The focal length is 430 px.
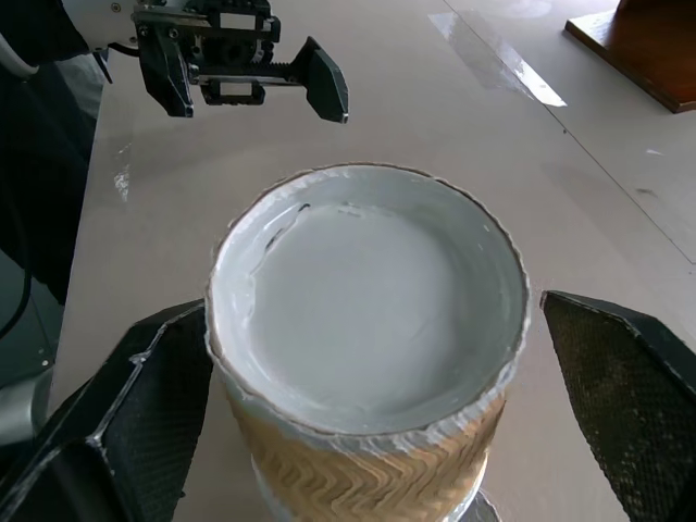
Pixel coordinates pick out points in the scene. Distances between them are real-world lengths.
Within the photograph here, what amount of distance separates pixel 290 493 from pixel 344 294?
37mm

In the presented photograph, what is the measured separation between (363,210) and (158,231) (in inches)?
10.19

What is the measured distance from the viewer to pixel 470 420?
0.062 metres

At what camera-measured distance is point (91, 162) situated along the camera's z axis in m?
0.356

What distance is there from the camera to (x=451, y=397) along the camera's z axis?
64 millimetres

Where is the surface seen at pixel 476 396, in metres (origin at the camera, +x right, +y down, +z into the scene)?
(0.020, 0.020, 0.063)

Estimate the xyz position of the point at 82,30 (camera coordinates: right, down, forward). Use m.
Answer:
(-0.175, -0.155, 0.284)

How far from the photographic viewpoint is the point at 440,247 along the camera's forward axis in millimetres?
80

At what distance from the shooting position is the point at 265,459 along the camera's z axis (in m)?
0.075

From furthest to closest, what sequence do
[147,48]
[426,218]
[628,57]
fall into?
[628,57] > [147,48] > [426,218]

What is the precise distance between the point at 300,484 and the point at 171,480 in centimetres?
2.1

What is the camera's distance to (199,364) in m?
0.080

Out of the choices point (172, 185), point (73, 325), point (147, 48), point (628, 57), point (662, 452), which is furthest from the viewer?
point (628, 57)

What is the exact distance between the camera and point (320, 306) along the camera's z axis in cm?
7.5

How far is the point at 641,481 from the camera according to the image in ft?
0.217

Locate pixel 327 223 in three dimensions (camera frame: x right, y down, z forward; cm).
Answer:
(-0.3, -0.7, 8.3)

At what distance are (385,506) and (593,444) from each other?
4.0cm

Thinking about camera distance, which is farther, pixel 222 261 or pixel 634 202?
pixel 634 202

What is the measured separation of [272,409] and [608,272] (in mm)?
271

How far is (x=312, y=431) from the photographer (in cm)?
6.1

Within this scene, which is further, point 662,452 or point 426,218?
point 426,218

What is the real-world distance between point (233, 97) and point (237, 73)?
1.7 cm

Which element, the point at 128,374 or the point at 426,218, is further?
the point at 426,218
